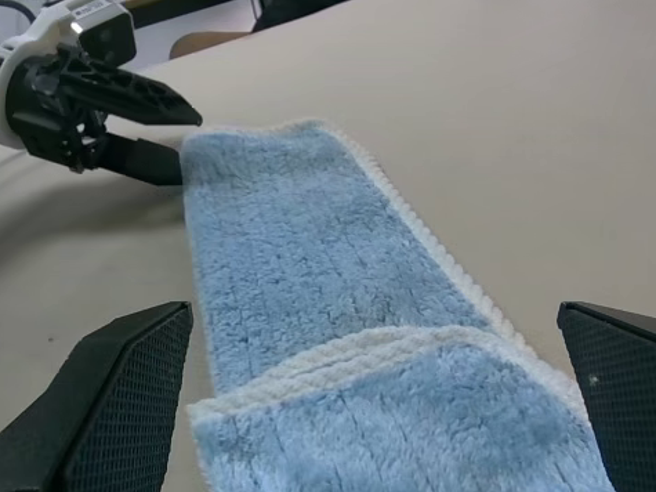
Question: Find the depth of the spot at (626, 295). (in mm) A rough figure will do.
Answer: 204 mm

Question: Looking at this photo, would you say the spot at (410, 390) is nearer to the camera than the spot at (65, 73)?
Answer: yes

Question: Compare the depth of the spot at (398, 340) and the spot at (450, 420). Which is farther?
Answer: the spot at (398, 340)

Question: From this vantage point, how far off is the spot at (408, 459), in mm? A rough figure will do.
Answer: 159 mm

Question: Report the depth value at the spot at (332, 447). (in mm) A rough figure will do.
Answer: 166 mm

